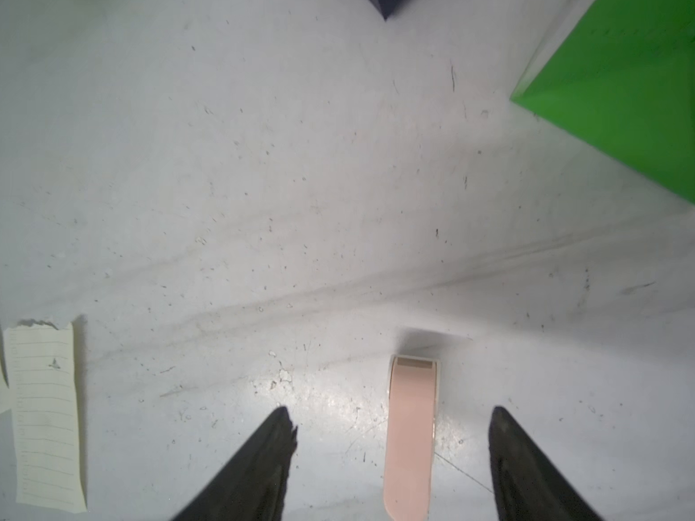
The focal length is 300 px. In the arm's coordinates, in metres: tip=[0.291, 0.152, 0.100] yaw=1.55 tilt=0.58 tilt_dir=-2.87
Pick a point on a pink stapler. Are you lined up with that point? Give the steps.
Pink stapler: pixel (411, 431)
Going straight down, the gripper lands at: (412, 372)
Error right in the picture ≈ 0.001 m
Error up in the picture ≈ -0.027 m
Picture right, in the arm's axes = (cos(yaw), sin(yaw)) = (cos(1.55), sin(1.55)) = (0.021, 1.000)
Picture up, in the arm's axes = (-sin(yaw), cos(yaw)) = (-1.000, 0.021)
Move = error right × picture right + error up × picture up = 0.001 × (0.021, 1.000) + (-0.027) × (-1.000, 0.021) = (0.027, 0.000) m
New position = tip + move = (0.291, 0.152) + (0.027, 0.000) = (0.318, 0.152) m
Length of the move = √(0.027² + 0.000²) = 0.027 m
Lined up (within 0.02 m)? 0.027 ≥ 0.02, so no
